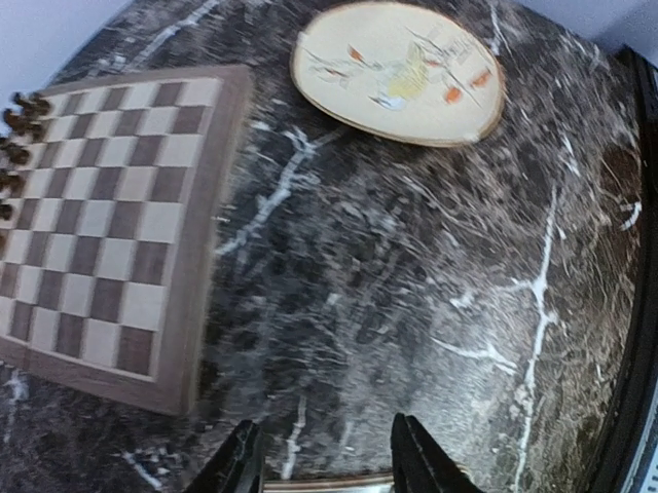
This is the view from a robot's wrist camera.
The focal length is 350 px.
1. Range to point [30, 295]?
[1] 0.101 metres [2] 0.217 metres
2
2. camera distance: point [338, 88] less than point [141, 235]?
[1] No [2] Yes
1
3. Is point [90, 82] or point [84, 476] the nearer one?
[1] point [84, 476] [2] point [90, 82]
1
4. When you look at this photo, can you tell me which of the two, point [506, 155] or point [118, 199], is positioned farther away from the camera that took it?
[1] point [506, 155] [2] point [118, 199]
1
5. how far between point [30, 295] and point [506, 155]
[1] 0.423 metres [2] 0.670 metres [3] 0.268 metres [4] 1.060 metres
1
